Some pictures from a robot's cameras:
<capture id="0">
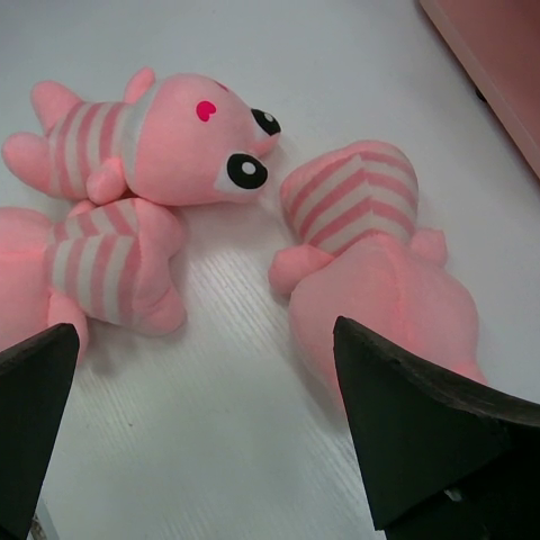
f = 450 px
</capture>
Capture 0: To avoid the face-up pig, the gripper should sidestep right.
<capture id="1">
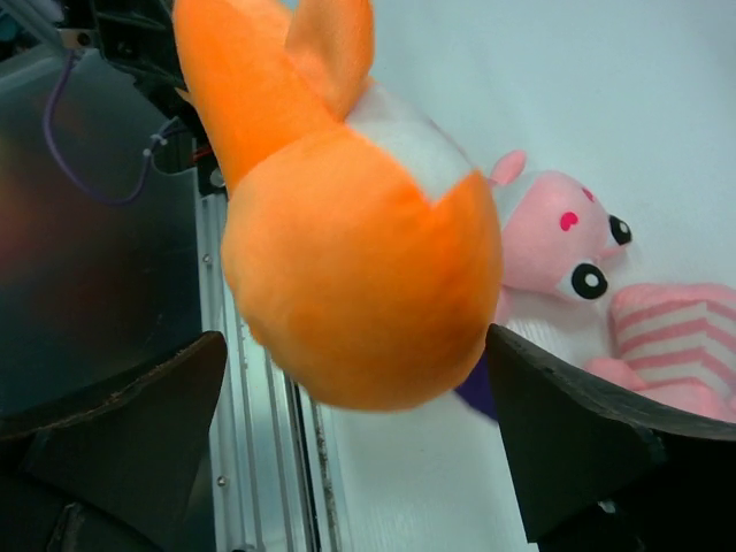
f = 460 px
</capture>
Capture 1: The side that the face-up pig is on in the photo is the right.
